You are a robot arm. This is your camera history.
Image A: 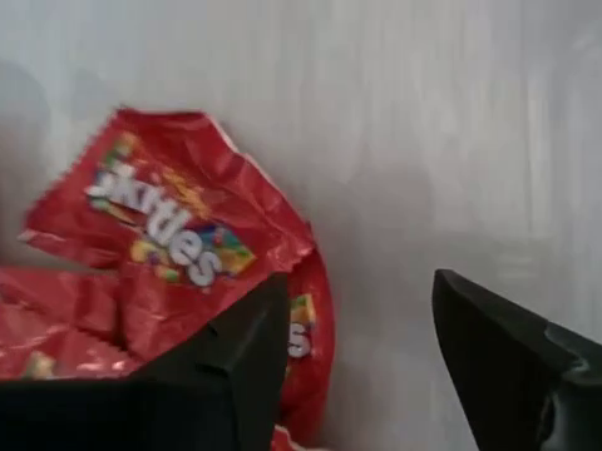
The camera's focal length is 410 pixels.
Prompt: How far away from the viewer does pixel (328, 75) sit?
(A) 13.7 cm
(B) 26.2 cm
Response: A

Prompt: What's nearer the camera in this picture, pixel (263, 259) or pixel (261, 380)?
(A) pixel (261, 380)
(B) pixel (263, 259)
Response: A

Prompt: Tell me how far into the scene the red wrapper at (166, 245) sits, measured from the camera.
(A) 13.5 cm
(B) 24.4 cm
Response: A

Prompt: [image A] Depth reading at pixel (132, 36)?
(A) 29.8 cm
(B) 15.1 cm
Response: B

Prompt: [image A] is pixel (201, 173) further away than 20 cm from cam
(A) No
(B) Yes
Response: A

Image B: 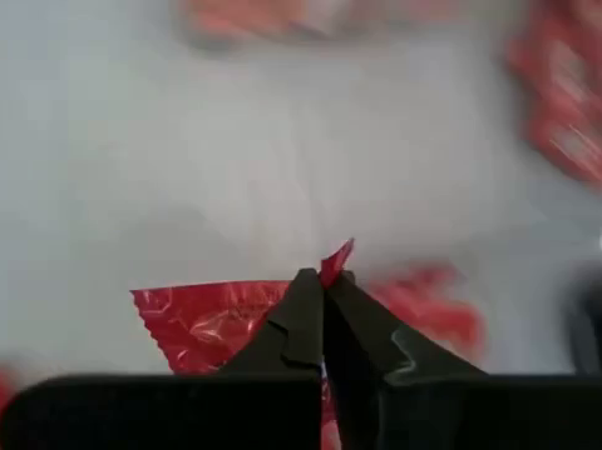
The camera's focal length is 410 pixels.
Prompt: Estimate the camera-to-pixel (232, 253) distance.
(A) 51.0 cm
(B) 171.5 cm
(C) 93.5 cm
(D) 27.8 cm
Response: D

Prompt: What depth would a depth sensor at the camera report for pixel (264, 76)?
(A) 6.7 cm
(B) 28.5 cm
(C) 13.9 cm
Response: B

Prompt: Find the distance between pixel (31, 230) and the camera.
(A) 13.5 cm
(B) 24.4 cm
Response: B

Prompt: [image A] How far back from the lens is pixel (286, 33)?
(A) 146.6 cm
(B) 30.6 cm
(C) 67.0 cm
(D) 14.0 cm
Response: D

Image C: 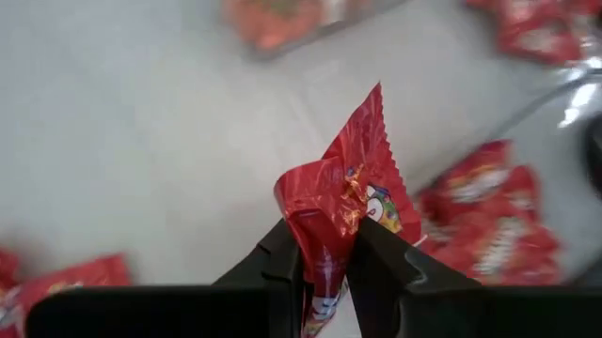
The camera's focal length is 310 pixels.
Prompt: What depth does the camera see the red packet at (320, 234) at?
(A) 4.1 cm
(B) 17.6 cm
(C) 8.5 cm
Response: C

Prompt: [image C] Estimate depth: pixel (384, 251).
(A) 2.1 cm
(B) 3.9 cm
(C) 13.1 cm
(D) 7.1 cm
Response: D

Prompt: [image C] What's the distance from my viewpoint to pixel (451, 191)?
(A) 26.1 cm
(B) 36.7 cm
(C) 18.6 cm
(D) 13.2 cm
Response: A

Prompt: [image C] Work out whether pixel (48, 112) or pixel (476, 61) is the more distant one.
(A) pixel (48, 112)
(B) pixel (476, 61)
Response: B

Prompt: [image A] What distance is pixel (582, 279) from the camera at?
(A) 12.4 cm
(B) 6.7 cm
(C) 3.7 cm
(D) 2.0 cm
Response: A

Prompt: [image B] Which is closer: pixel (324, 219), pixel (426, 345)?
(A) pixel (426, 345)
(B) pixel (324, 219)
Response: A

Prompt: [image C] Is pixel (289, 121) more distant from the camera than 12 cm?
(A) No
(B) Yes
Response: B

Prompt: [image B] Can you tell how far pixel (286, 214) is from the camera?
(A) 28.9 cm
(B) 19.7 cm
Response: A

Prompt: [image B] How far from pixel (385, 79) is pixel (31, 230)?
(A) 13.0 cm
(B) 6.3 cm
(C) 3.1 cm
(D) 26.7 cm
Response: D

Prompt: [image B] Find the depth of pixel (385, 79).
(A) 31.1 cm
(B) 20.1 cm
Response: A

